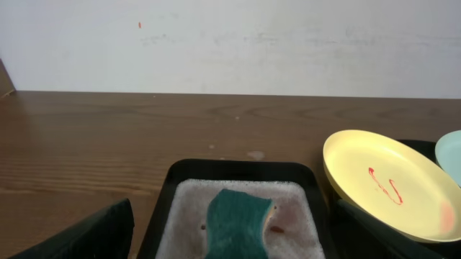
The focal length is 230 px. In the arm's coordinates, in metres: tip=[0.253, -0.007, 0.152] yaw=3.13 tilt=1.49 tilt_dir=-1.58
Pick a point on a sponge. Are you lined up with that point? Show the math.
Sponge: at (238, 223)
Going straight down, the gripper lands: below the picture
Offset right in the picture ≈ 0.012 m
Offset up in the picture ≈ 0.095 m
Picture right, in the arm's axes = (cos(yaw), sin(yaw)) = (cos(3.13), sin(3.13)) = (-1.000, 0.012)
Picture up, in the arm's axes = (-sin(yaw), cos(yaw)) = (-0.012, -1.000)
Move = offset right * picture right + offset up * picture up = 0.012 * (-1.000, 0.012) + 0.095 * (-0.012, -1.000) = (-0.013, -0.095) m
Goal = tip + move = (0.253, -0.007) + (-0.013, -0.095) = (0.240, -0.102) m
Distance to move = sqrt((-0.013)^2 + (-0.095)^2) = 0.096 m
Lined up (within 0.02 m)? 0.096 >= 0.02, so no
